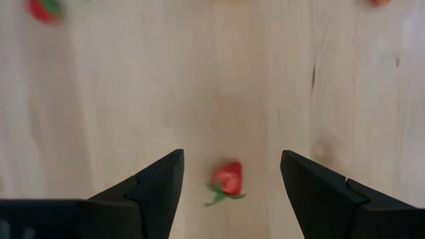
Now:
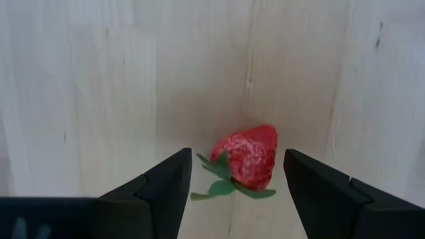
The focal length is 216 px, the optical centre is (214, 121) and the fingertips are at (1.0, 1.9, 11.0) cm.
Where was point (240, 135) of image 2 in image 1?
[224, 171]
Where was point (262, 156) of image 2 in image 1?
[236, 179]
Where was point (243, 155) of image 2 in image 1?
[226, 180]
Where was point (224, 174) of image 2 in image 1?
[219, 190]
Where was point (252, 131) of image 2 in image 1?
[229, 168]
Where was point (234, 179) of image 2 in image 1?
[223, 191]
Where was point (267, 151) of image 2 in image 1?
[238, 177]
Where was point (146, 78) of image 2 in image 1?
[171, 146]
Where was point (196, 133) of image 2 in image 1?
[201, 172]
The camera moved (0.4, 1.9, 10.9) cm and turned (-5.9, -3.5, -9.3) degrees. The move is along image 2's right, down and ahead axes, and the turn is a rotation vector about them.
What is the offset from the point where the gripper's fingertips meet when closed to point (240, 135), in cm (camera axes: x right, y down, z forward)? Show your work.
Same point in image 1: (224, 171)
Lens distortion: small, but the point shifts too little to triangulate reliably
Depth ~ 9.6 cm
Right of the camera = (x - centre x) * depth / focal length = (240 - 214) * 9.6 / 216 = 1.2 cm
Down from the camera = (y - centre y) * depth / focal length = (135 - 121) * 9.6 / 216 = 0.6 cm
Offset = (right, down, depth) - fingertips = (1.2, 0.6, 9.6) - (1.0, 1.9, 11.0) = (0.2, -1.3, -1.4) cm
Between the fingers? maybe
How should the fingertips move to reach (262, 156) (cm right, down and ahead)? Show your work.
Same point in image 1: (236, 179)
Lens distortion: small
Without the rotation = (236, 179) rotated by (5.9, 3.5, 9.3) degrees = (241, 160)
Parallax in x = 241 - 262 = -21 px
Pixels from centre = 241 - 214 = 27 px
Depth = (focal length * move right - pixels from centre * move ahead) / parallax = (216 * 0.4 - 27 * 10.9) / (-21) = (86.4 - 294.3) / (-21) = -207.9 / (-21) = 9.9 cm
Right of the camera = (x - centre x) * depth / focal length = (262 - 214) * 9.9 / 216 = 2.2 cm
Down from the camera = (y - centre y) * depth / focal length = (156 - 121) * 9.9 / 216 = 1.6 cm
Offset = (right, down, depth) - fingertips = (2.2, 1.6, 9.9) - (1.0, 1.9, 11.0) = (1.2, -0.3, -1.1) cm
Between the fingers? yes
